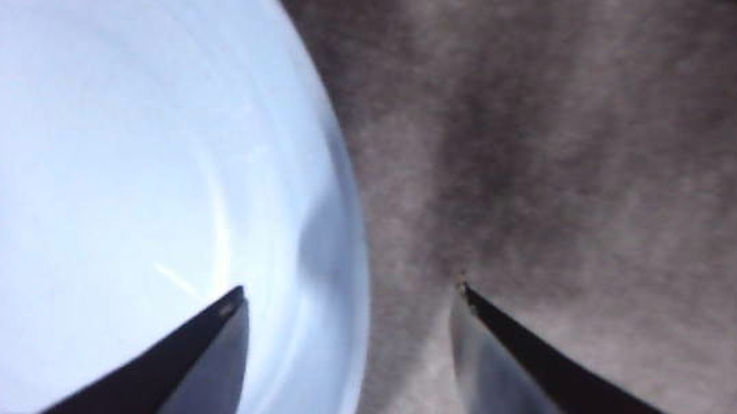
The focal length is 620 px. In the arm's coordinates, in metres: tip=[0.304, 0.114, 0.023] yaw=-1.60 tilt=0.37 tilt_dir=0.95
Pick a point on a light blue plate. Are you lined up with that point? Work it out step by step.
Light blue plate: at (67, 129)
Spot straight below the gripper: (353, 299)
Offset right in the picture ≈ -0.080 m
Offset up in the picture ≈ 0.034 m
Picture right, in the arm's axes = (cos(yaw), sin(yaw)) = (cos(-1.60), sin(-1.60)) = (-0.029, -1.000)
Picture up, in the arm's axes = (-sin(yaw), cos(yaw)) = (1.000, -0.029)
Move = offset right × picture right + offset up × picture up = -0.080 × (-0.029, -1.000) + 0.034 × (1.000, -0.029) = (0.036, 0.079) m
Target = tip + move = (0.304, 0.114) + (0.036, 0.079) = (0.340, 0.193) m
Length of the move = √(0.036² + 0.079²) = 0.087 m
Lined up (within 0.02 m)? 0.087 ≥ 0.02, so no
